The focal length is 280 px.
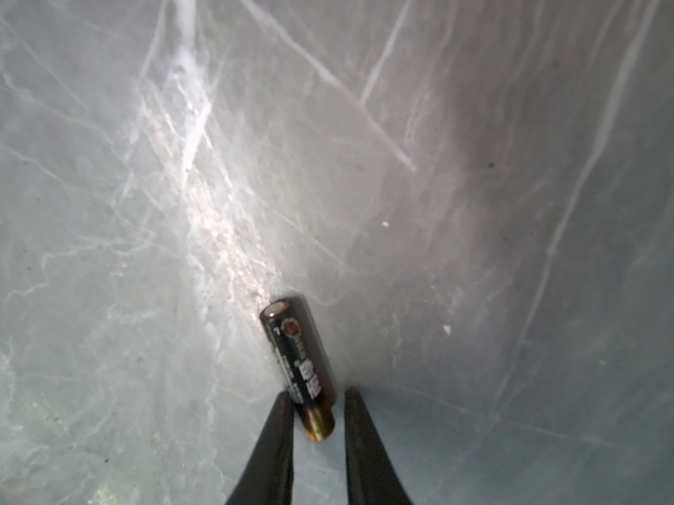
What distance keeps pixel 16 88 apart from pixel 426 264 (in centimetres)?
12.1

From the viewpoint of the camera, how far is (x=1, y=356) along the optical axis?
0.097 meters

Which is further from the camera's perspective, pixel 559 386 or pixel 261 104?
pixel 559 386

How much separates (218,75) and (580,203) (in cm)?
9.8

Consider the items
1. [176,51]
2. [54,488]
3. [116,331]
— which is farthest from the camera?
[54,488]

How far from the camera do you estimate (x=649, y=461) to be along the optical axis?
0.100 metres

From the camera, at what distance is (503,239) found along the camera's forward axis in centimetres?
7.9

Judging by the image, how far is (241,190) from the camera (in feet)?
0.254

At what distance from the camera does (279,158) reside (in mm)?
75

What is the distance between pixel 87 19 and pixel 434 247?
0.344 feet

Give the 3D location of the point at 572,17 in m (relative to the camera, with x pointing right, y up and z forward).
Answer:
(0.052, 0.049, 0.064)

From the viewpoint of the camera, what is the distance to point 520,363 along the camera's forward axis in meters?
0.091

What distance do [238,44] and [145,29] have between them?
2.4 cm

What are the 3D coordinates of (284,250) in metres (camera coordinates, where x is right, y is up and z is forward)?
(-0.016, 0.001, 0.082)

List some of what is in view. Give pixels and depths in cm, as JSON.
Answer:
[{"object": "battery", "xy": [298, 358], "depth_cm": 8.6}]

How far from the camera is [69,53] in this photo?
6.8 cm

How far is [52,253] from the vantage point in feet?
0.278

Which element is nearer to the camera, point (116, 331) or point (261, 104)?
point (261, 104)
